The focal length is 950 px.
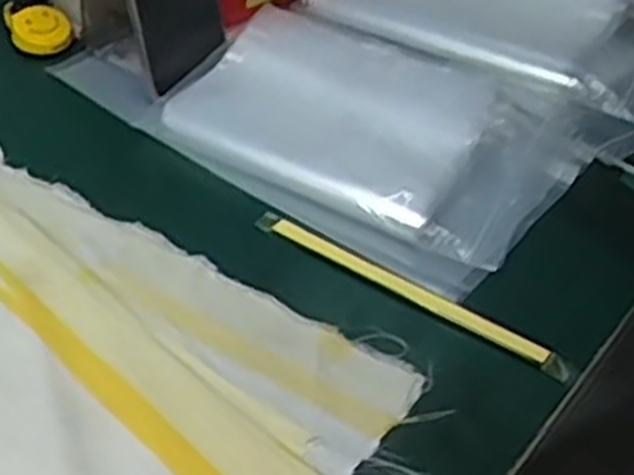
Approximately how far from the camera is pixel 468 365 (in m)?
0.520

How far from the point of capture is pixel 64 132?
614 mm

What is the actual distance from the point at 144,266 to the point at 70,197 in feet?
0.234

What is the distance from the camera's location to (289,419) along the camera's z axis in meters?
0.478

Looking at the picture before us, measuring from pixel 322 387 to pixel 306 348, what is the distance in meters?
0.026

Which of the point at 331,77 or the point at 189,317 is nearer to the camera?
the point at 189,317

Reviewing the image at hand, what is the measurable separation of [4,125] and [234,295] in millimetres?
206

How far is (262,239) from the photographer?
570mm

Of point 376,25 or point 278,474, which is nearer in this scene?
point 278,474

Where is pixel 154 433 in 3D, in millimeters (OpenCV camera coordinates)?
(-80, 96, 464)

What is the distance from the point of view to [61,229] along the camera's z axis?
558 mm

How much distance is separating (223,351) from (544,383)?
17.5cm

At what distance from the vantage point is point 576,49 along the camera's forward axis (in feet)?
2.262

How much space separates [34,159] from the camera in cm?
59.3

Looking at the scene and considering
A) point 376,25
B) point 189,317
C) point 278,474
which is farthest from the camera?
point 376,25

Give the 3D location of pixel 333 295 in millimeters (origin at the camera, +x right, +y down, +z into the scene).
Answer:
(10, 34, 548)

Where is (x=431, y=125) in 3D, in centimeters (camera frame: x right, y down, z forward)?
(7.4, -7.3, 62.0)

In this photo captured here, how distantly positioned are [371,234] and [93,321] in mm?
173

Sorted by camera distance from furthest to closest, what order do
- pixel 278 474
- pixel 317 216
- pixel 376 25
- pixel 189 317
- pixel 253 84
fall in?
pixel 376 25 → pixel 253 84 → pixel 317 216 → pixel 189 317 → pixel 278 474

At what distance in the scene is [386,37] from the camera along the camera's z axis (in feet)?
2.357

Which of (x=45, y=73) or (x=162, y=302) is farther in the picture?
(x=45, y=73)

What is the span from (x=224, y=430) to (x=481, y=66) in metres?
0.349

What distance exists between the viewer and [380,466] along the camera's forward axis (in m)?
0.462
